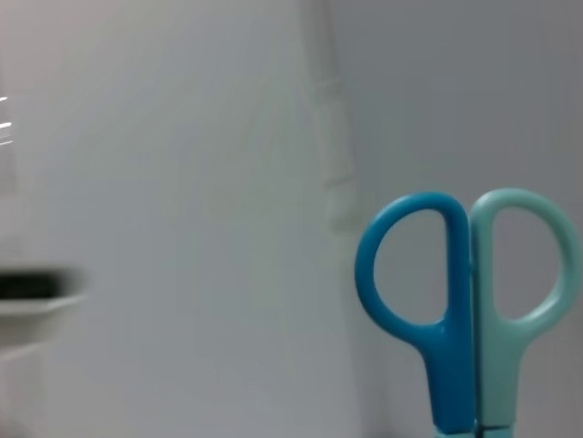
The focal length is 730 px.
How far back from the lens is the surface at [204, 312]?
It's roughly 88 centimeters from the lens.
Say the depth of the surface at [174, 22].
Maybe 88 centimeters.
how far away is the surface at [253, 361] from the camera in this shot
It's roughly 90 centimeters from the lens.
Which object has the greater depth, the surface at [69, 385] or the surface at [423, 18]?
The surface at [69, 385], it's more distant.
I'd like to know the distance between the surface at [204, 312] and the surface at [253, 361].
Somewhere around 9 centimeters.
